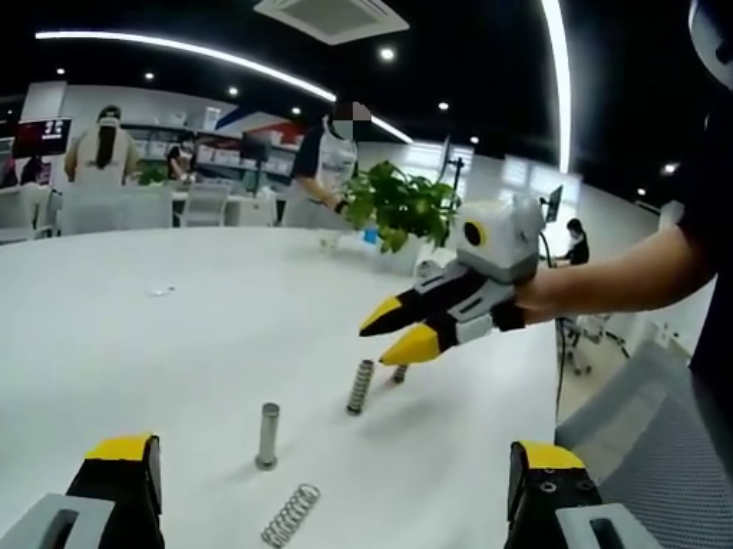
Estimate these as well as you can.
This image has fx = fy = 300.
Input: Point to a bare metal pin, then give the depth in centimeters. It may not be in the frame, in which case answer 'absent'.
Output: (x=270, y=433), 17.3 centimeters
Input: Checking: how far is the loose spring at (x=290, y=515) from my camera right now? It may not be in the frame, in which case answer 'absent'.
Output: 14.3 centimeters or so.
